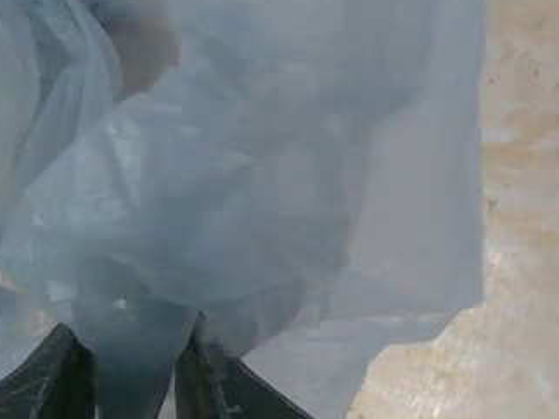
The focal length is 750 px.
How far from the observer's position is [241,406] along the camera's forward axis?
3.70 inches

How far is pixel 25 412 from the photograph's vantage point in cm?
8.6

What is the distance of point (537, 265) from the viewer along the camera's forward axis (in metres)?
0.340

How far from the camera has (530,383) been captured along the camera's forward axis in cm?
34.3

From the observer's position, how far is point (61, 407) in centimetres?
9.7

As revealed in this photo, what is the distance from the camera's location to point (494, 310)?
0.342 metres

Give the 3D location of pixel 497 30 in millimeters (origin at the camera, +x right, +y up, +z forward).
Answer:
(90, 76, 336)

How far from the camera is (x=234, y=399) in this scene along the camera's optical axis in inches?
3.81

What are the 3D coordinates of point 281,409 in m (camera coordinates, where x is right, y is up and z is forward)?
(0.000, -0.025, 0.095)

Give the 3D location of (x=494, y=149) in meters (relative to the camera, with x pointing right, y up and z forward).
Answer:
(0.089, 0.025, 0.339)

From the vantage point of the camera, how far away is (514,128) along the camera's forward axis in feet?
1.108

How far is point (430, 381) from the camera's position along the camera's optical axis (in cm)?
34.4
